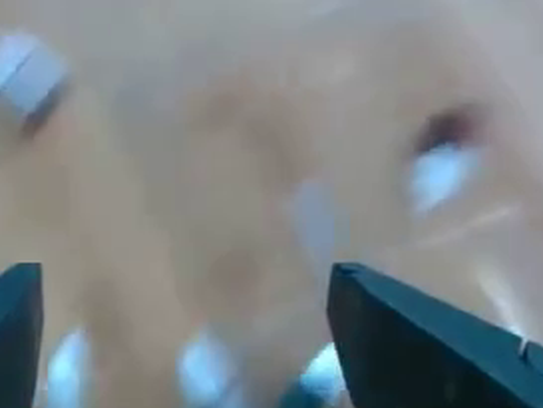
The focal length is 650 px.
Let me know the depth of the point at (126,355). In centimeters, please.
I'd say 28.0 cm.
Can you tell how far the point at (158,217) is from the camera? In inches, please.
That's 11.8 in.
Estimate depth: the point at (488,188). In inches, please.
Somewhere near 12.9 in.
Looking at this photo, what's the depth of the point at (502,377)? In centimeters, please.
Roughly 7.4 cm.
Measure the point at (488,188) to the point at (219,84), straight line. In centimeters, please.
They're about 13.5 cm apart.
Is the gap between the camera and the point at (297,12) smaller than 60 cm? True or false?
true
